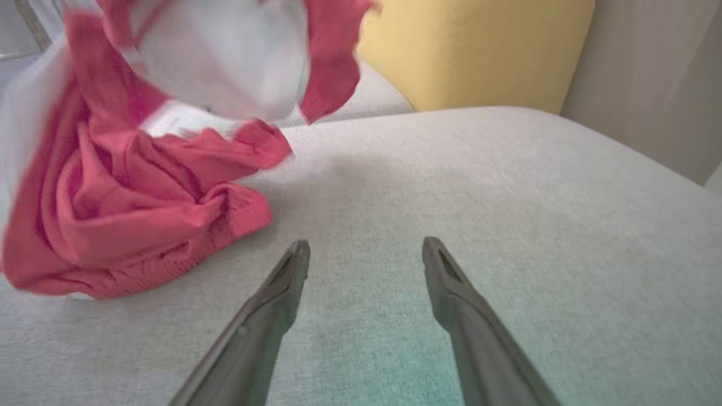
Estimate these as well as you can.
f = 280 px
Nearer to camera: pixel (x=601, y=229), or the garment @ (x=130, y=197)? the garment @ (x=130, y=197)
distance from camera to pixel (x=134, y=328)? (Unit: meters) 0.165 m
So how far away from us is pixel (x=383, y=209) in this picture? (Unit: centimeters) 23.1 cm
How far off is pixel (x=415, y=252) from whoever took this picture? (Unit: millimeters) 196 mm
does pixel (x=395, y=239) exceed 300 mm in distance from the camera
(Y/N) N
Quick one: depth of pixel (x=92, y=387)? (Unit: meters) 0.143 m
